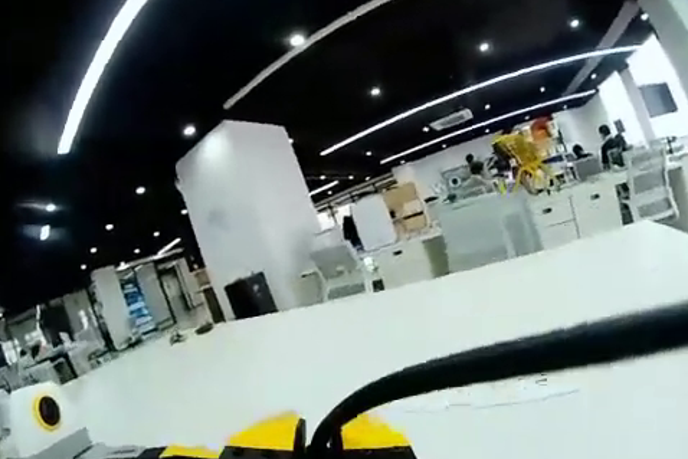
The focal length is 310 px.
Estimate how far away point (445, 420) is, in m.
0.28
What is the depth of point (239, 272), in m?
3.05
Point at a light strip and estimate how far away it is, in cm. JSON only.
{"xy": [104, 52], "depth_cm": 110.1}
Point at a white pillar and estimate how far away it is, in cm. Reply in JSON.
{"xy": [242, 186], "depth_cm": 279.7}
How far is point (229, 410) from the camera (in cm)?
48.4
